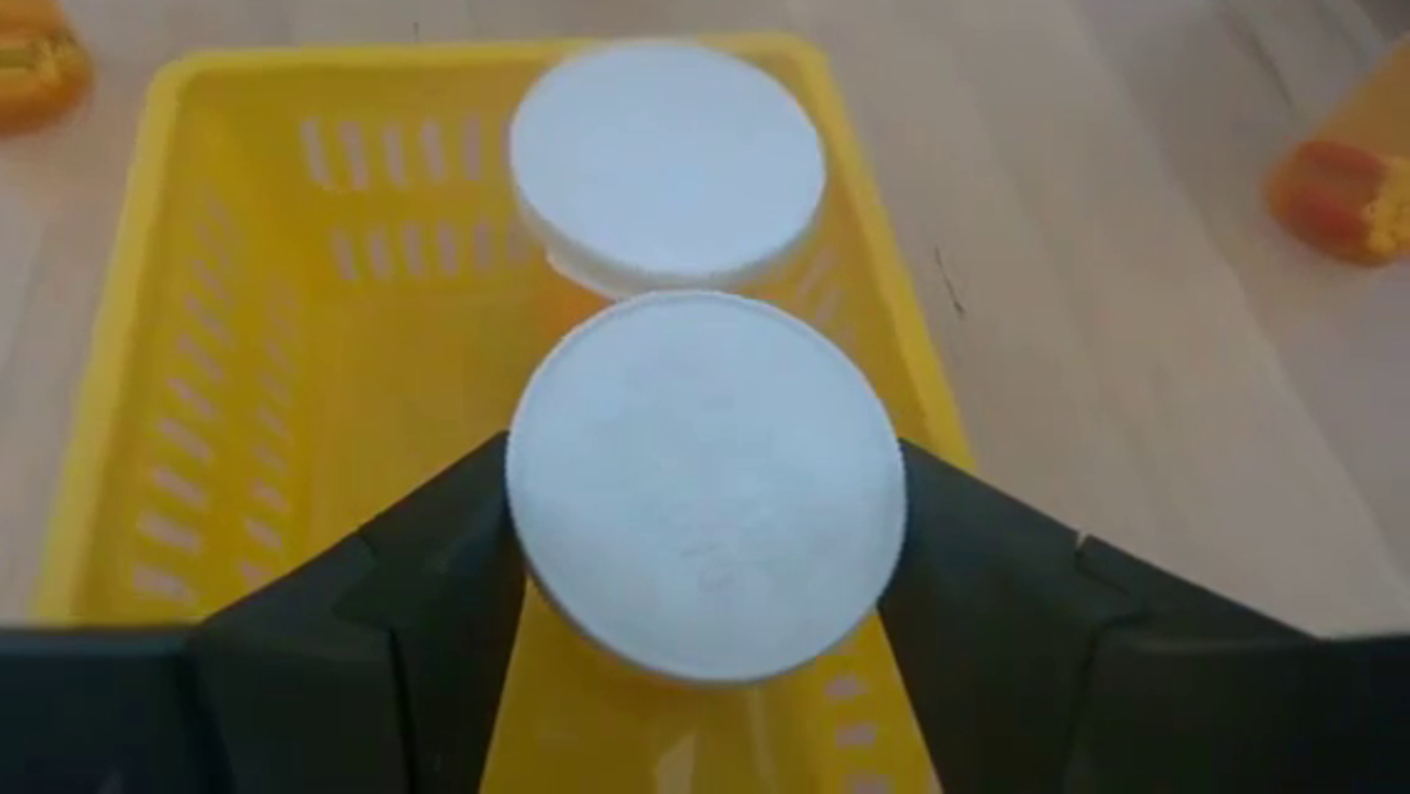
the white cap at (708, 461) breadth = 4.5 cm
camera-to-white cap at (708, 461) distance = 9.3 cm
